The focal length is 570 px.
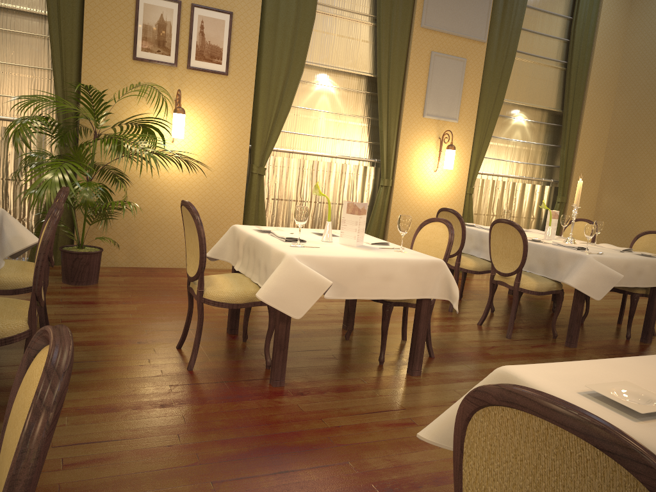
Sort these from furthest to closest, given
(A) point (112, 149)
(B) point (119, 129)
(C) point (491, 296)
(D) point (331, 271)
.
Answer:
(B) point (119, 129) > (C) point (491, 296) > (A) point (112, 149) > (D) point (331, 271)

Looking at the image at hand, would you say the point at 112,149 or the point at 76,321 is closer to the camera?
the point at 76,321

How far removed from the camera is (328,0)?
6.23 meters

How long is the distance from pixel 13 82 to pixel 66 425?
3966mm

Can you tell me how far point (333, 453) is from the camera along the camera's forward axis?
2.49 metres

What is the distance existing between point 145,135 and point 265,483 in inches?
129

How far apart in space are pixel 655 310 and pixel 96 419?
14.9 ft

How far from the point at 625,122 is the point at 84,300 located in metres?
7.35

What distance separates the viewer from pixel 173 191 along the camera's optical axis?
18.9 ft

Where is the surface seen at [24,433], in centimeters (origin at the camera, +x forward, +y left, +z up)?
(71, 38, -23)

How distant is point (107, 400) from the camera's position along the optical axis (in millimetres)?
2767

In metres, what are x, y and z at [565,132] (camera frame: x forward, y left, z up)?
(7.90, -3.30, 1.58)

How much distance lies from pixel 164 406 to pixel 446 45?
5596 millimetres

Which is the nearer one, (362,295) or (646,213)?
(362,295)

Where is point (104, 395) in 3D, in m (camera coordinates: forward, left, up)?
(2.81, 1.11, -0.74)

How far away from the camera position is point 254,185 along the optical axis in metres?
6.14

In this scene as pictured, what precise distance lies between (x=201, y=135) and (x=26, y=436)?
5.33 metres

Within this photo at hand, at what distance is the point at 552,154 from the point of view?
813cm

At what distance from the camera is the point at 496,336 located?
4641mm

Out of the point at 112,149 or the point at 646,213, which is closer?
the point at 112,149

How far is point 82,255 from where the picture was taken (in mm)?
4754

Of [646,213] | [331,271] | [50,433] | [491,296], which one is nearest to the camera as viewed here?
[50,433]

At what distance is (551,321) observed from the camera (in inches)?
211
